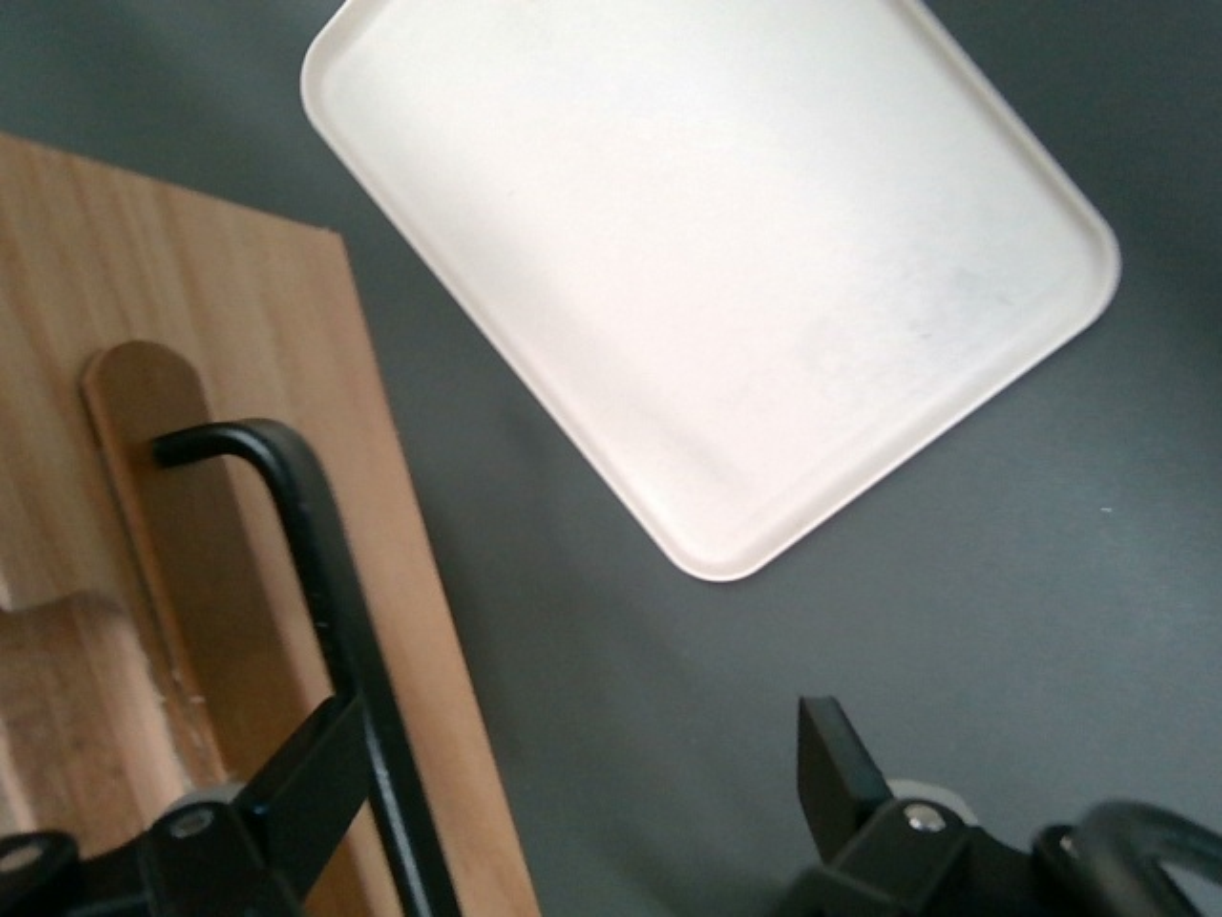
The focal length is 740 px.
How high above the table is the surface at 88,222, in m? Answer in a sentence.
The surface at 88,222 is 0.264m above the table.
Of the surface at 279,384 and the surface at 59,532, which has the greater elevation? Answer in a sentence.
Of the surface at 279,384 and the surface at 59,532, the surface at 59,532 is higher.
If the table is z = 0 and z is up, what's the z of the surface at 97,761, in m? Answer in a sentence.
The surface at 97,761 is 0.303m above the table.
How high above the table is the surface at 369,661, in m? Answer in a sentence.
The surface at 369,661 is 0.275m above the table.
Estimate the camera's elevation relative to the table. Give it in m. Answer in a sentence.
The camera is 0.407m above the table.
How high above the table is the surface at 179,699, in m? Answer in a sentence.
Relative to the table, the height of the surface at 179,699 is 0.292m.
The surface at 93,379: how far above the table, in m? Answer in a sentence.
Measured up from the table, the surface at 93,379 is at 0.282m.
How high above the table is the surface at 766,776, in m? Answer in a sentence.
Relative to the table, the height of the surface at 766,776 is 0.000m.
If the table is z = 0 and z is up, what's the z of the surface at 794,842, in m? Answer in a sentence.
Measured up from the table, the surface at 794,842 is at 0.000m.
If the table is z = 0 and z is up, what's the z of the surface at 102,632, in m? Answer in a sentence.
Measured up from the table, the surface at 102,632 is at 0.295m.
